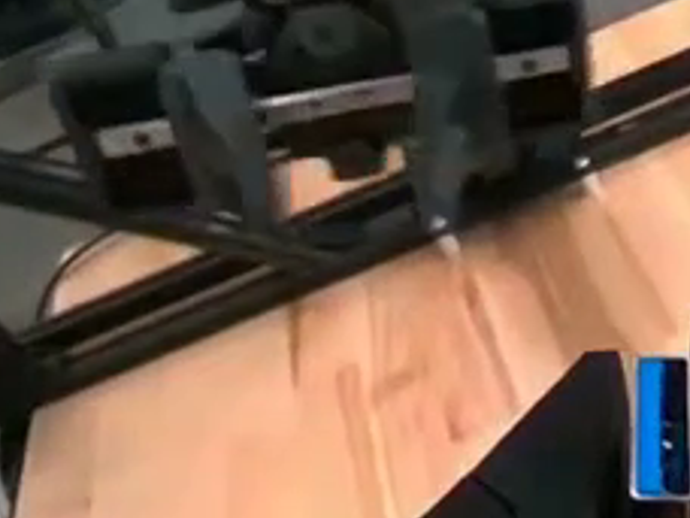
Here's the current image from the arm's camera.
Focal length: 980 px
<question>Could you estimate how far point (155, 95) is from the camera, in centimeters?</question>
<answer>Point (155, 95) is at a depth of 36.0 cm.</answer>
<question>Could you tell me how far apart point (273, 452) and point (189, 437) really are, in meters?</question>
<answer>As the crow flies, point (273, 452) to point (189, 437) is 0.069 m.</answer>
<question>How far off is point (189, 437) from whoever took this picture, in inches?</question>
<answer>Point (189, 437) appears at a camera distance of 25.9 in.</answer>
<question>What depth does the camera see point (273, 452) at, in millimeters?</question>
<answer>The z-distance from the camera to point (273, 452) is 614 mm.</answer>
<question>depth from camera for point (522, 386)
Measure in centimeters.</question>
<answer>The camera sees point (522, 386) at a depth of 56.4 cm.</answer>
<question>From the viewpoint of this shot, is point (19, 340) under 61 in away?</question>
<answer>yes</answer>
